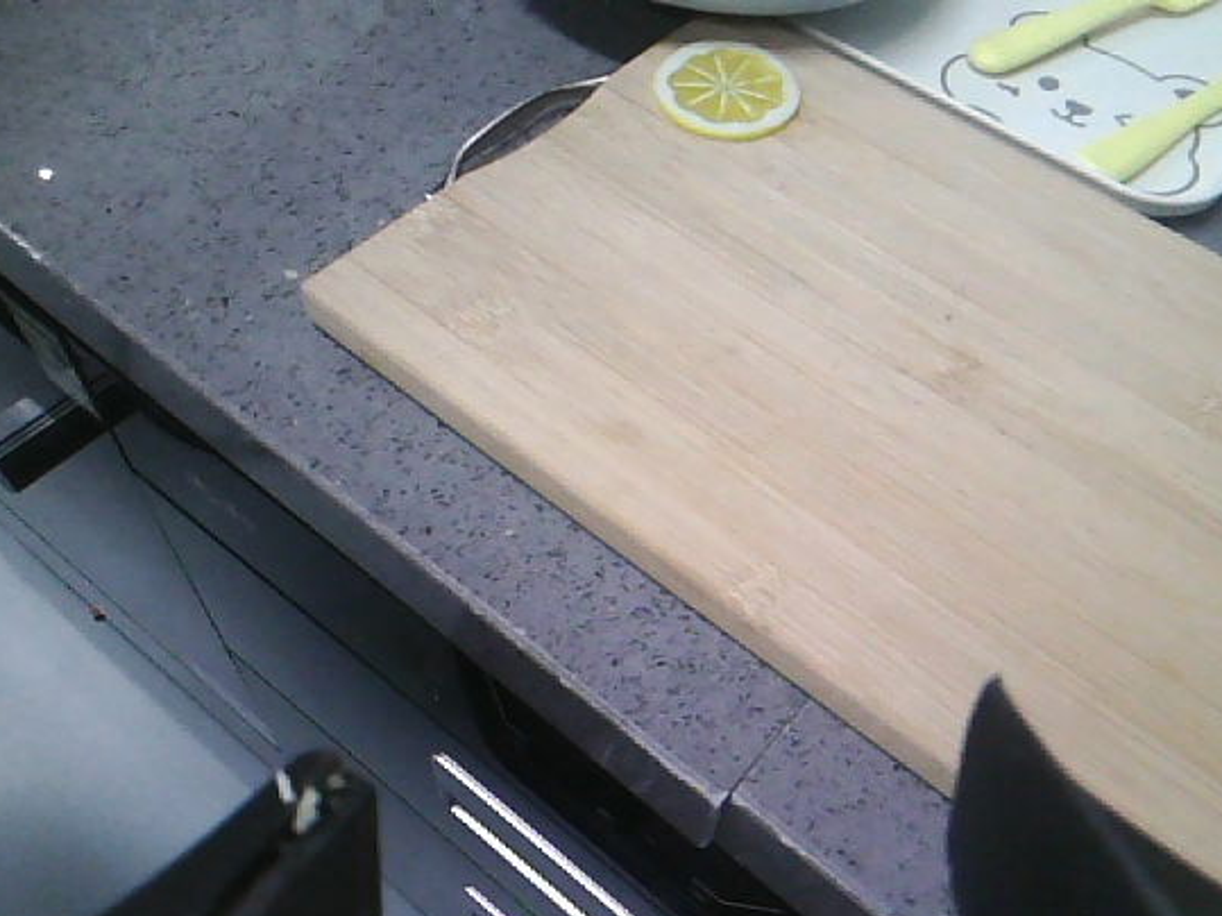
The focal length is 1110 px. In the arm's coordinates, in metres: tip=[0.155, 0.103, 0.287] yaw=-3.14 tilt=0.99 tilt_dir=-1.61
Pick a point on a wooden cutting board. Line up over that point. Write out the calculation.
Wooden cutting board: at (926, 413)
Where the gripper would land: below the image
Error right in the image ≈ 0.098 m
Error up in the image ≈ 0.196 m
Image right, in the arm's axes = (cos(yaw), sin(yaw)) = (cos(-3.14), sin(-3.14)) = (-1.000, -0.002)
Image up, in the arm's axes = (-sin(yaw), cos(yaw)) = (0.002, -1.000)
Move = error right × image right + error up × image up = 0.098 × (-1.000, -0.002) + 0.196 × (0.002, -1.000) = (-0.098, -0.196) m
Goal = tip + move = (0.155, 0.103) + (-0.098, -0.196) = (0.057, -0.093) m
Length of the move = √((-0.098)² + (-0.196)²) = 0.219 m
Already lined up (within 0.02 m)? 0.219 ≥ 0.02, so no
